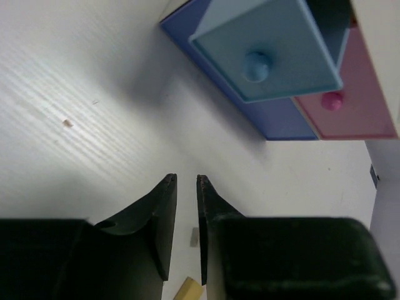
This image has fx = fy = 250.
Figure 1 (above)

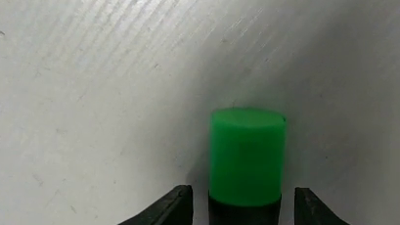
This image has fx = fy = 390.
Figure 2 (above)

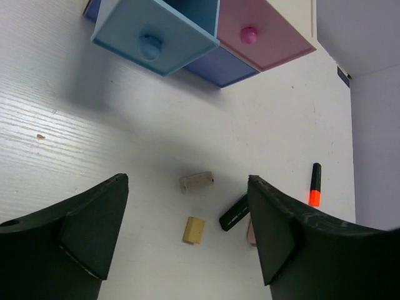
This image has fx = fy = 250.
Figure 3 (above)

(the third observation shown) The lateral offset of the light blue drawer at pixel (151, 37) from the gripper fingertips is 1.1 in to the left.
